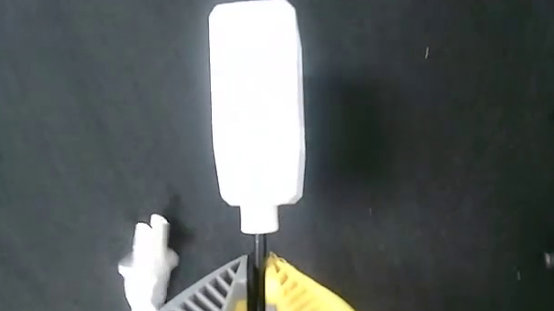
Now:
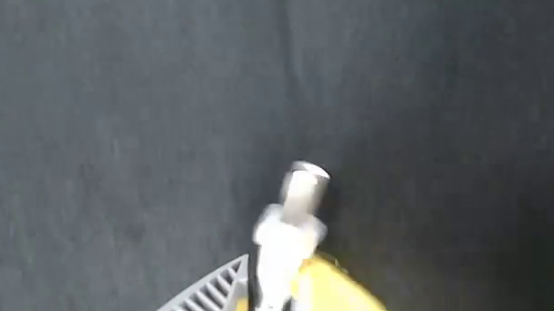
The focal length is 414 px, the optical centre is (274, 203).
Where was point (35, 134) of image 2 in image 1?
out of view
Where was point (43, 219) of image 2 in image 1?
out of view
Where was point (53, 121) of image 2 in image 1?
out of view
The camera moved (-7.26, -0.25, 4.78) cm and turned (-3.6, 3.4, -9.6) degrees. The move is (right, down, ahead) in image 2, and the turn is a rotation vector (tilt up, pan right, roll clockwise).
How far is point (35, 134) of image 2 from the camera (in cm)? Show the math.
Match in image 1: out of view, so can't triangulate
Estimated depth ≈ 11.3 cm
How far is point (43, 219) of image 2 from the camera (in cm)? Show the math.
Match in image 1: out of view, so can't triangulate
Estimated depth ≈ 12.0 cm
